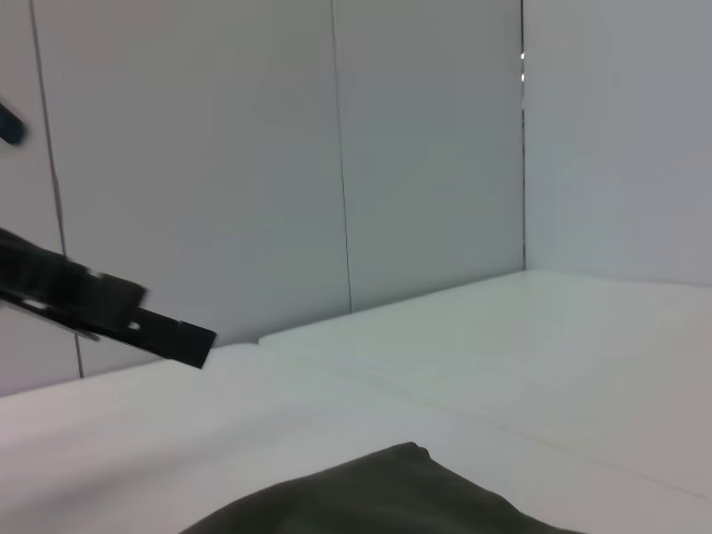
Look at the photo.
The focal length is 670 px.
Tell me how far it is between the spot at pixel (373, 483) and the spot at pixel (245, 189).
(A) 30.5 in
(B) 46.5 in
(C) 20.0 in
-> C
Between the spot at pixel (611, 354) and the spot at pixel (245, 189), which is at greater depth?
(A) the spot at pixel (245, 189)
(B) the spot at pixel (611, 354)
-> A
Answer this for the image: the spot at pixel (373, 483) closer to the camera than the spot at pixel (270, 352)?
(A) No
(B) Yes
-> B
Which sits further from the lens, the spot at pixel (146, 122) or the spot at pixel (415, 168)?
(A) the spot at pixel (146, 122)
(B) the spot at pixel (415, 168)
-> B
Find the distance between the spot at pixel (593, 87) and the camera.
(A) 87.9 in
(B) 126.6 in
(C) 61.1 in
(D) 42.4 in
-> D
